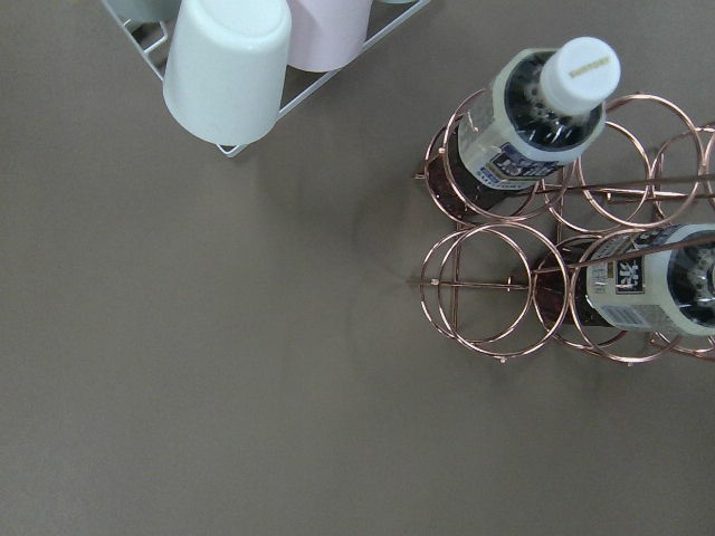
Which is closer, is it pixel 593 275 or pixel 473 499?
pixel 593 275

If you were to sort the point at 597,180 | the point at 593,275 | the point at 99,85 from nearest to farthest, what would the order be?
the point at 593,275 → the point at 99,85 → the point at 597,180

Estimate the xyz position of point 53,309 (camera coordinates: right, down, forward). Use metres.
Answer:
(-0.250, 0.032, 0.425)

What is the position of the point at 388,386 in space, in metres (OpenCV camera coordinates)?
(0.026, 0.099, 0.444)

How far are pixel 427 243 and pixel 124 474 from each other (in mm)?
316

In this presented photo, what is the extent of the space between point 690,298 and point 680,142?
23.6 centimetres

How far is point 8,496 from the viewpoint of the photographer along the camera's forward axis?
1.370 feet

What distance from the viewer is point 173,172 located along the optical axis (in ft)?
1.414

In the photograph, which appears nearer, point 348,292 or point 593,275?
point 593,275

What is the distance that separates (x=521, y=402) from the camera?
17.81 inches

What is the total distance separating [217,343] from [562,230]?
314 mm

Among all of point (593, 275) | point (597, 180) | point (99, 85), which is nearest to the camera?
point (593, 275)

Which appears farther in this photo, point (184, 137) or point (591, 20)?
point (591, 20)

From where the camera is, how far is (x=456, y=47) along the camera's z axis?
1.488 ft

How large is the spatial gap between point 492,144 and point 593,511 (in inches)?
13.59

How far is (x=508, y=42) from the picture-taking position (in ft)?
1.500

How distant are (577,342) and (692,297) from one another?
16.4 cm

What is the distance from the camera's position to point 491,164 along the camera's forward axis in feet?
1.067

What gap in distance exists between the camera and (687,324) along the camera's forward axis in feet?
1.009

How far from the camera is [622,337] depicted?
461 mm

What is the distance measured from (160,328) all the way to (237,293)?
0.069m

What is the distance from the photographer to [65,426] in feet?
1.389

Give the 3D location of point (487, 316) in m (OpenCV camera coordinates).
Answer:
(0.113, 0.040, 0.452)
